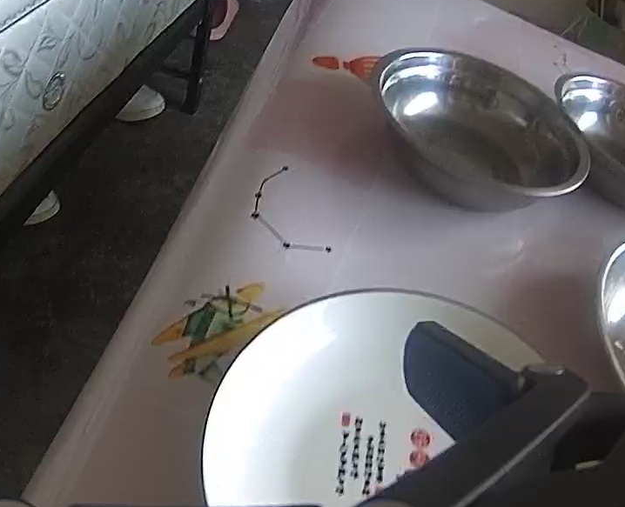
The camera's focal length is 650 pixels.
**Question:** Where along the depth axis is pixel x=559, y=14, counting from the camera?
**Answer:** 186.7 cm

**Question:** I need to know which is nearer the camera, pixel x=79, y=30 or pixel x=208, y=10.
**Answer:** pixel x=79, y=30

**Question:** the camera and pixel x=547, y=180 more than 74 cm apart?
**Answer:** no

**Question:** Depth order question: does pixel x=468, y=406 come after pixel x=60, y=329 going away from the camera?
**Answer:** no

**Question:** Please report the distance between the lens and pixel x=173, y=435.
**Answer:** 27.5 cm

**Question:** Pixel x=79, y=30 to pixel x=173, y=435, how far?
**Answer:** 51.5 cm

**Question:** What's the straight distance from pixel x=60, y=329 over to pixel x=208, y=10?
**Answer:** 58.8 cm

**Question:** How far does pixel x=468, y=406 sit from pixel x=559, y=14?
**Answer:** 205.9 cm

